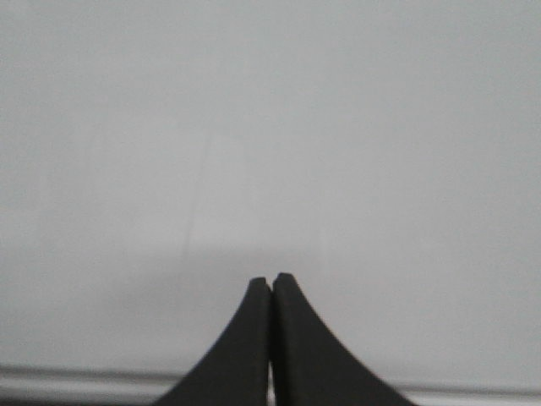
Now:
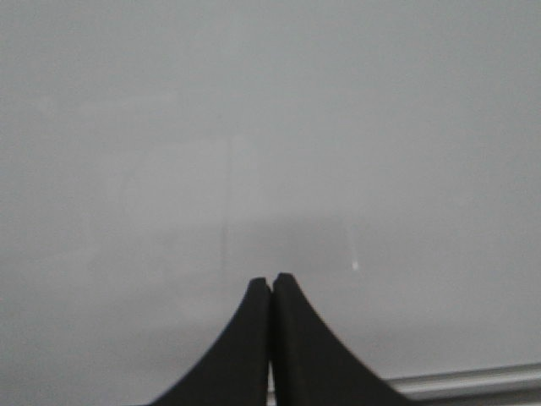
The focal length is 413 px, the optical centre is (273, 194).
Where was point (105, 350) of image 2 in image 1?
[30, 285]
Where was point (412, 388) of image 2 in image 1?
hidden
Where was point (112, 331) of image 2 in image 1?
[44, 265]
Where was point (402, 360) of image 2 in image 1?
[369, 360]
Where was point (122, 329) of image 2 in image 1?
[55, 264]
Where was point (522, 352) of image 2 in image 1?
[500, 374]
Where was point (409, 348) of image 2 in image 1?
[379, 348]
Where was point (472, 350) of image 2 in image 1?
[447, 362]
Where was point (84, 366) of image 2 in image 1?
[1, 301]
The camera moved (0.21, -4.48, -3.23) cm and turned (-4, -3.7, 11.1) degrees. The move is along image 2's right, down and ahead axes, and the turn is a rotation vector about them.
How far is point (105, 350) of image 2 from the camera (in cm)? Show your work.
Same point in image 1: (30, 285)
Lens distortion: small
Without the rotation = (30, 285) rotated by (4, 3.7, -11.1) degrees = (86, 293)
Parallax in y = 293 − 350 = -57 px
Pixels from centre = 293 − 194 = 99 px
Depth = (focal length × move down − pixels from centre × move ahead) / parallax = (413 × (-4.48) − 99 × (-3.23)) / (-57) = (-1850.24 − (-319.77)) / (-57) = -1530.47 / (-57) = 26.9 cm
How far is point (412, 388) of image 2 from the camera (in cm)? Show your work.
Same point in image 1: hidden, so can't triangulate
Depth ≈ 26.9 cm
